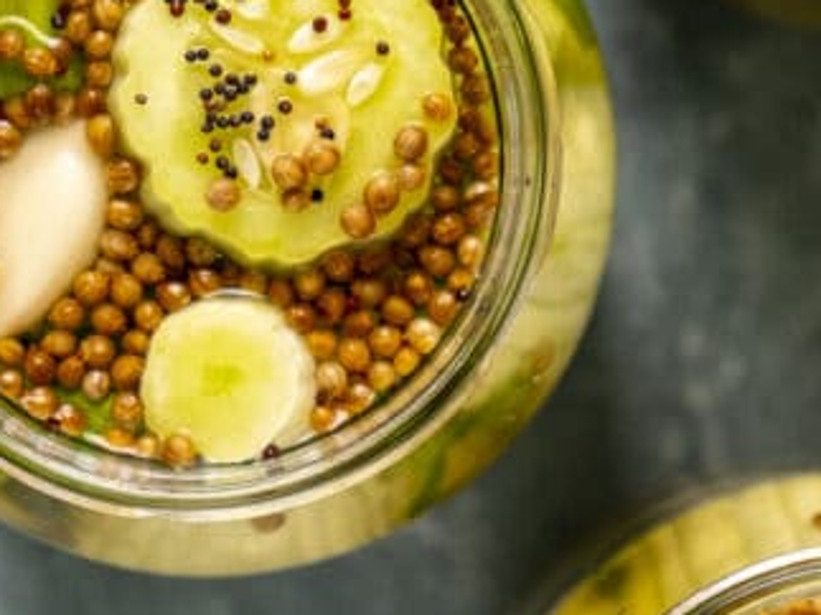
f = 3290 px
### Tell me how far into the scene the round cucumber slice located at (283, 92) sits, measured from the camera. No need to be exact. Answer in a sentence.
That's 39 centimetres.

